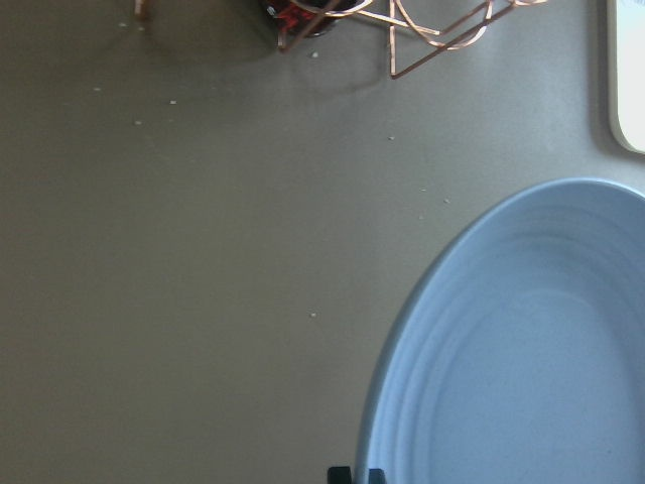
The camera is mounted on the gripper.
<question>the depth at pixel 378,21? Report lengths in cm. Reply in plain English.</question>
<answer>From the viewpoint of this photo, pixel 378,21 is 34.8 cm away.</answer>
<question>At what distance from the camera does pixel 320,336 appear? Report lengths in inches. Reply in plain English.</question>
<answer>From the viewpoint of this photo, pixel 320,336 is 12.4 in away.</answer>
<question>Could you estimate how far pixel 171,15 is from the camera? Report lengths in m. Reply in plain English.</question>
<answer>The camera is separated from pixel 171,15 by 0.280 m.</answer>
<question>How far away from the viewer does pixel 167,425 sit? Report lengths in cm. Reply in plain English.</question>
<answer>The depth of pixel 167,425 is 26.6 cm.</answer>
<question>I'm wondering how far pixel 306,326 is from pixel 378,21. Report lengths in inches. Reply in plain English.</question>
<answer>Measured point to point, pixel 378,21 and pixel 306,326 are 9.0 in apart.</answer>
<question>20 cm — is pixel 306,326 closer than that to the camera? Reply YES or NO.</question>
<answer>NO</answer>
